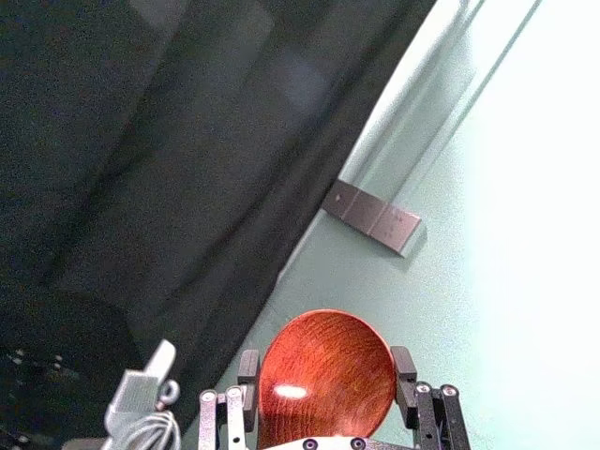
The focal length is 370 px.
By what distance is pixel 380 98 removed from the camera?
0.94 metres

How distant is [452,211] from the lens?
0.77m

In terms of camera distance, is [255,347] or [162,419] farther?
[255,347]

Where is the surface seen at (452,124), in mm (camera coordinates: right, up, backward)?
(350, 233, -842)

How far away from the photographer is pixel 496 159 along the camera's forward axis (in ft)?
2.47

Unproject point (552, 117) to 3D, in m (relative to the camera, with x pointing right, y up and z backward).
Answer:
(0.494, 0.211, -0.713)

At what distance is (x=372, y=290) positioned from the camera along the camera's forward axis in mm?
824

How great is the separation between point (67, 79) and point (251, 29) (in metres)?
0.36

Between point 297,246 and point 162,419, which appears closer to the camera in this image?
point 162,419

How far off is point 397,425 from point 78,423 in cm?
53.8

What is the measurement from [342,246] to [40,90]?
2.246ft

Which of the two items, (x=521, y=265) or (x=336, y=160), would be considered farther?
(x=336, y=160)

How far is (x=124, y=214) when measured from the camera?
80.7 centimetres

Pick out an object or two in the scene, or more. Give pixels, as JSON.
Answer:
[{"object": "red-brown bowl", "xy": [328, 376]}]

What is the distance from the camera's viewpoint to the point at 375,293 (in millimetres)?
818

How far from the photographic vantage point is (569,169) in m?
0.67

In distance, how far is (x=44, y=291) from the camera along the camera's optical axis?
0.77 m

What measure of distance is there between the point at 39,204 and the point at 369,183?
714 millimetres
